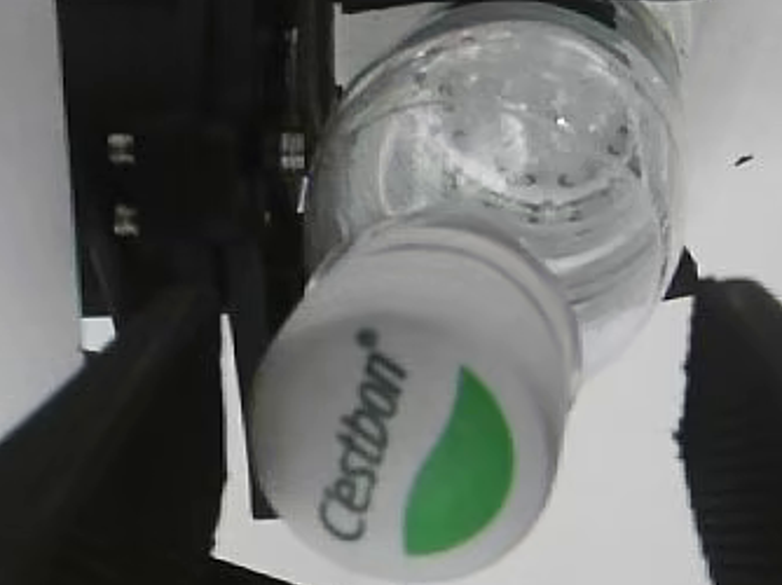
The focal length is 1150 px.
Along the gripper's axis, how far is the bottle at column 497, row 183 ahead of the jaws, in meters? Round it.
Estimated 0.04 meters.
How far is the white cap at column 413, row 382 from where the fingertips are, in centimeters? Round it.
1 centimeter from the fingertips.
